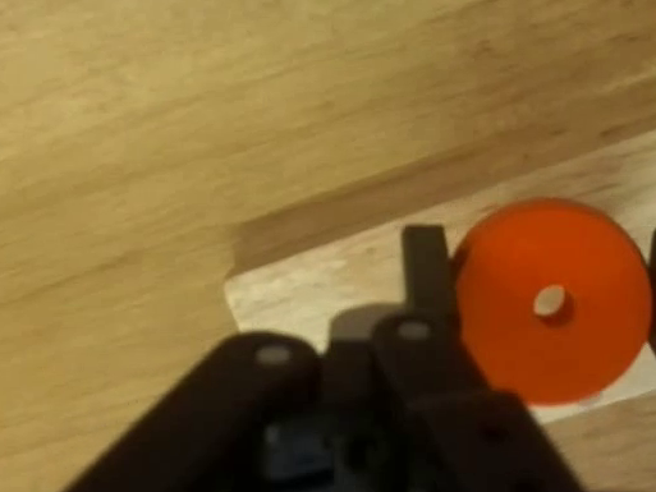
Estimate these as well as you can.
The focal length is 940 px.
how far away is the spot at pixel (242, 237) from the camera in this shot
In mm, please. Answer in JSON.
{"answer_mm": 217}
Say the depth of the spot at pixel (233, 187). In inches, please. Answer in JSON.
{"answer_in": 8.4}
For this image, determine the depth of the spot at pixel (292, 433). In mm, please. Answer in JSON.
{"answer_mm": 115}
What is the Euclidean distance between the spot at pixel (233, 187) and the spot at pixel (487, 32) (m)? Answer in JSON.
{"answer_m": 0.067}
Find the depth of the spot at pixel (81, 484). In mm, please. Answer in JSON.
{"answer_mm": 98}
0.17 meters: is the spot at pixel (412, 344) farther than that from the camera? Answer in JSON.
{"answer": false}
